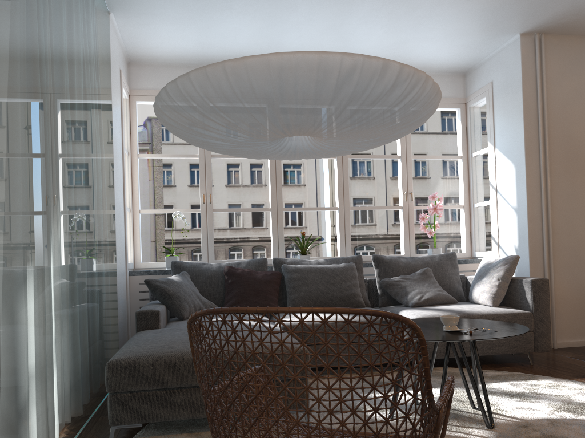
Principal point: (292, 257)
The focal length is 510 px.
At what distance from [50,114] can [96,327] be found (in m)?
1.33

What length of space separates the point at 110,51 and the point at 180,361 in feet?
8.79

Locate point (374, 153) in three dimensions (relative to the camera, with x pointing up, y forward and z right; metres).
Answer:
(11.18, 54.64, 8.87)

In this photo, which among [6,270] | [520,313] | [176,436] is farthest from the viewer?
[520,313]

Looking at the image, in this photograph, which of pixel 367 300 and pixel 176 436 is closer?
pixel 176 436

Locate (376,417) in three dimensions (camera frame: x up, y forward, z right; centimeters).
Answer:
(-38, 121, 20)

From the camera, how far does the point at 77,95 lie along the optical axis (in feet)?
9.05

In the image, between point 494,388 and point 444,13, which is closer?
point 494,388

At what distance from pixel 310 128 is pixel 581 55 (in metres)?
3.58

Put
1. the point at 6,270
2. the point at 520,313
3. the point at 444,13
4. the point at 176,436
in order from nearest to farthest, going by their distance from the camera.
1. the point at 6,270
2. the point at 176,436
3. the point at 520,313
4. the point at 444,13

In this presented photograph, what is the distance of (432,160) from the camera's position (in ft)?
174

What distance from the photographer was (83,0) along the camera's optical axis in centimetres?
296

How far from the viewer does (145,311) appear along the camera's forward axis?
3262mm

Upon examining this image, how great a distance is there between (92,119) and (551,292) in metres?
3.94

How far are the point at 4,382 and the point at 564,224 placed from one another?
4.46 metres

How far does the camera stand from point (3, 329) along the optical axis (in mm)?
1635

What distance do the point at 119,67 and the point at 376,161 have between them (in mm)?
52148

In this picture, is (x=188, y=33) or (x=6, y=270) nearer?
(x=6, y=270)

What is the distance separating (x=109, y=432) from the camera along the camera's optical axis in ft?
8.37

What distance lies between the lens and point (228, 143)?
2603 millimetres

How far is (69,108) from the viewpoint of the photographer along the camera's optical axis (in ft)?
8.42

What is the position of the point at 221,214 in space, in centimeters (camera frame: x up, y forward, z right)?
(513, 6044, -851)

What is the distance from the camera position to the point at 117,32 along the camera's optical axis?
4.16 metres
